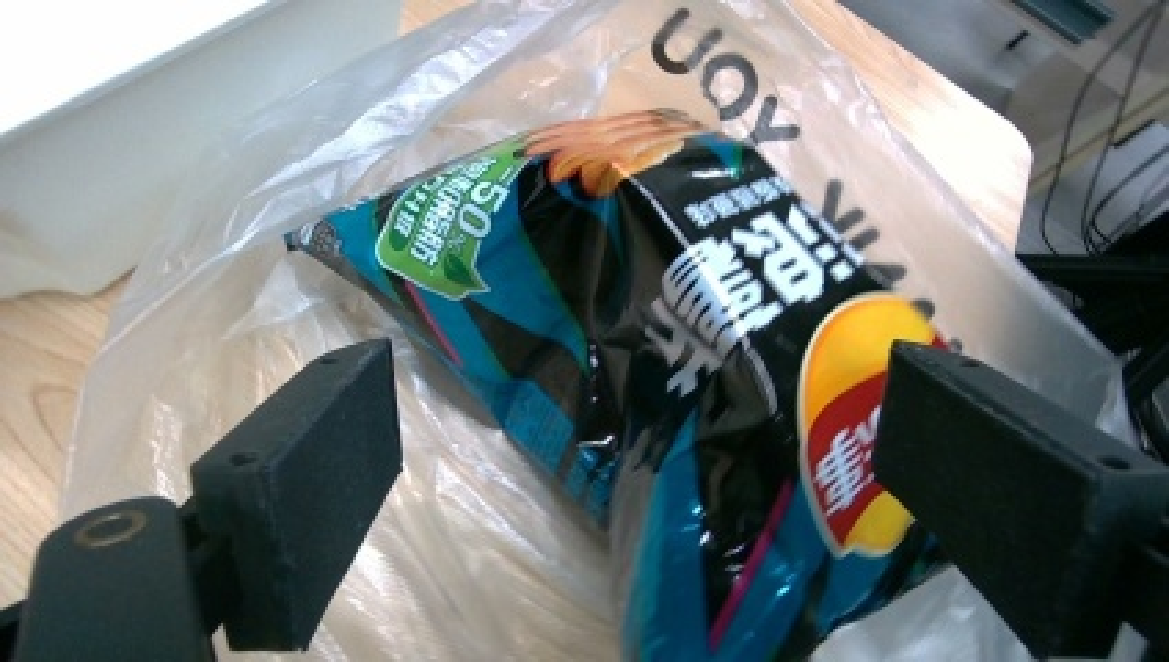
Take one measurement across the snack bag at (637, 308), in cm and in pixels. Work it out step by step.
Physical span ≈ 14.7 cm
Opposite edges: (502, 142), (878, 604)
Span in pixels = √((878 − 502)² + (604 − 142)²) = 596 px
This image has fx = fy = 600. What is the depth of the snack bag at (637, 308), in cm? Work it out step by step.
Depth = focal length × physical span ÷ span in pixels = 600 × 14.7 ÷ 596 = 14.8 cm
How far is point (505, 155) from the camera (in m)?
0.17
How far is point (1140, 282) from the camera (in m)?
1.03
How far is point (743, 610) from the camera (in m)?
0.12
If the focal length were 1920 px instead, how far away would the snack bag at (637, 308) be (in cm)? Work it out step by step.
Depth = focal length × physical span ÷ span in pixels = 1920 × 14.7 ÷ 596 = 47.4 cm
